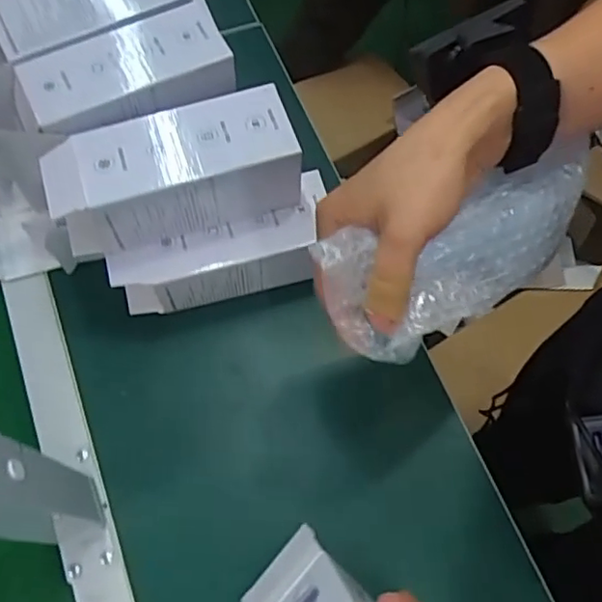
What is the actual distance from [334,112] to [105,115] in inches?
27.41

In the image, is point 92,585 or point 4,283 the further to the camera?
point 4,283

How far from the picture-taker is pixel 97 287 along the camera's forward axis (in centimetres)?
56.4

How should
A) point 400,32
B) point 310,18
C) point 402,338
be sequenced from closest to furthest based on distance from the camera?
point 402,338 < point 310,18 < point 400,32

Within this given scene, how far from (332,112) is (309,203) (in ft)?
2.074

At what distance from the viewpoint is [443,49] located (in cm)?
35.4

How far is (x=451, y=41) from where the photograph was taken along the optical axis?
35.2 cm

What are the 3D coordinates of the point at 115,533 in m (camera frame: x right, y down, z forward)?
(-0.147, 0.184, 0.487)

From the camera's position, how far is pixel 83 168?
44.2 centimetres

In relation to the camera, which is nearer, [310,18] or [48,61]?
[48,61]

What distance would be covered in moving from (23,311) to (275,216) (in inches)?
9.49

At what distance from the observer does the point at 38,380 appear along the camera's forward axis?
528 millimetres

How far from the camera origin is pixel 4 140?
46.3cm

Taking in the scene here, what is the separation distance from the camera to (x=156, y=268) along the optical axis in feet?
1.619

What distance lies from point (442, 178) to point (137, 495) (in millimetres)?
362

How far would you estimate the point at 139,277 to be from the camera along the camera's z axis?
0.490 m

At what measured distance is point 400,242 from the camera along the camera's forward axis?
31.7cm

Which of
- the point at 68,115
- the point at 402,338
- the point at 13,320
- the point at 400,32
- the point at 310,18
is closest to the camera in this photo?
the point at 402,338

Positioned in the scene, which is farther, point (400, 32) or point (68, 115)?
point (400, 32)

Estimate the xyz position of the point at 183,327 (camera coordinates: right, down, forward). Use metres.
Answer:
(-0.105, 0.024, 0.556)

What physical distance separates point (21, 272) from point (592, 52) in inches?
19.00

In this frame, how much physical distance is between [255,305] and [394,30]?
1.417 metres

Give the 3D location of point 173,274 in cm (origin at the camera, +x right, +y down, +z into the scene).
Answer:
(-10.2, -2.1, 49.1)
